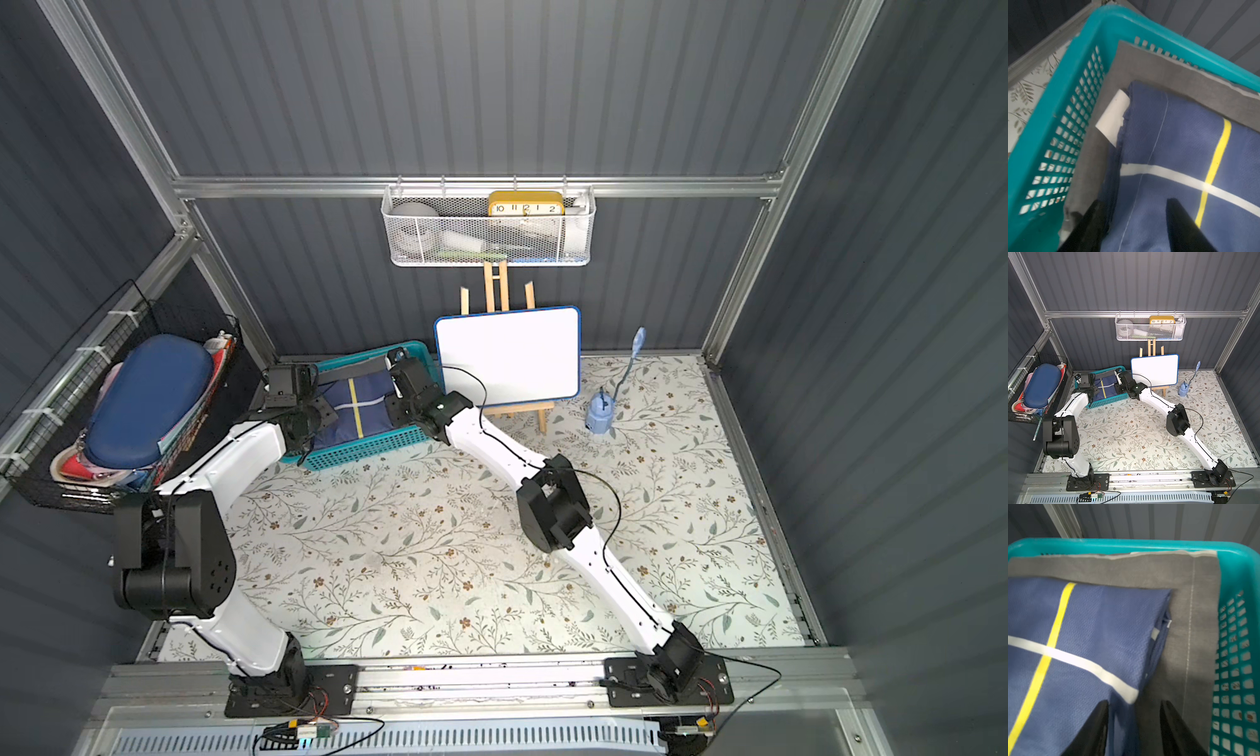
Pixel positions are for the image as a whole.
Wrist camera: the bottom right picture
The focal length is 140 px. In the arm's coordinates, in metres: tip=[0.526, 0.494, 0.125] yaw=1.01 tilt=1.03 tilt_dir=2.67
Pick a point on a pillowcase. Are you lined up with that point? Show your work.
Pillowcase: at (1071, 634)
Spot straight below the gripper: (1138, 708)
Error right in the image ~ -0.055 m
Error up in the image ~ 0.049 m
Image right, in the arm's axes = (cos(yaw), sin(yaw)) = (cos(1.01), sin(1.01)) = (0.532, 0.847)
Image up, in the arm's axes = (-sin(yaw), cos(yaw)) = (-0.847, 0.532)
Move = error right * image right + error up * image up = -0.055 * (0.532, 0.847) + 0.049 * (-0.847, 0.532) = (-0.071, -0.021) m
New position = tip + move = (0.526, 0.494) + (-0.071, -0.021) = (0.455, 0.473) m
Length of the move = sqrt((-0.071)**2 + (-0.021)**2) = 0.074 m
Lined up (within 0.02 m)? 0.074 >= 0.02, so no
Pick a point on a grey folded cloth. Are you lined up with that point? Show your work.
Grey folded cloth: at (1114, 569)
Spot straight below the gripper: (1138, 708)
Error right in the image ~ -0.022 m
Error up in the image ~ 0.117 m
Image right, in the arm's axes = (cos(yaw), sin(yaw)) = (cos(1.01), sin(1.01)) = (0.532, 0.847)
Image up, in the arm's axes = (-sin(yaw), cos(yaw)) = (-0.847, 0.532)
Move = error right * image right + error up * image up = -0.022 * (0.532, 0.847) + 0.117 * (-0.847, 0.532) = (-0.111, 0.044) m
New position = tip + move = (0.526, 0.494) + (-0.111, 0.044) = (0.415, 0.538) m
Length of the move = sqrt((-0.111)**2 + 0.044**2) = 0.119 m
Lined up (within 0.02 m)? 0.119 >= 0.02, so no
